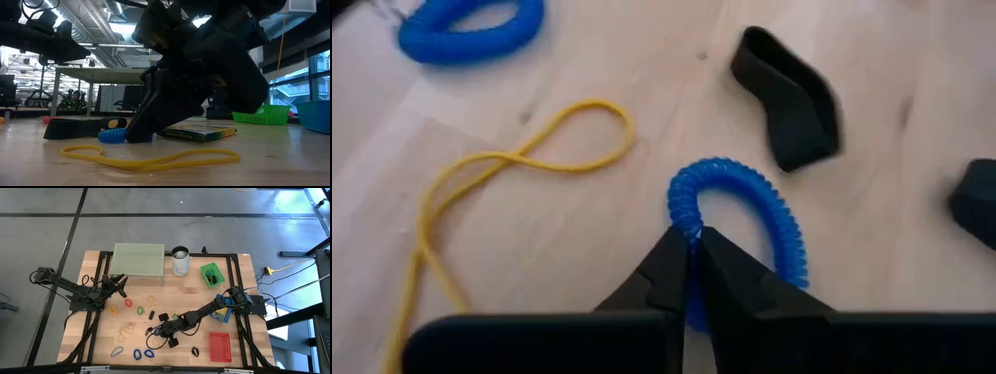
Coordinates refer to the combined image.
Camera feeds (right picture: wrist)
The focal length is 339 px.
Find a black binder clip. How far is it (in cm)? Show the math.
Pixel: (787, 99)
Edges: (763, 104), (820, 77)
Apparent size = sqrt((820 - 763)^2 + (104 - 77)^2) = 63 px
Physical size ≈ 2.1 cm
Distance = focal length * physical size / apparent size = 339 * 2.1 / 63 = 11.3 cm
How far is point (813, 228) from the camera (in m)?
0.12
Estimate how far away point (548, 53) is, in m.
0.13
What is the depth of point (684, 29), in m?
0.14
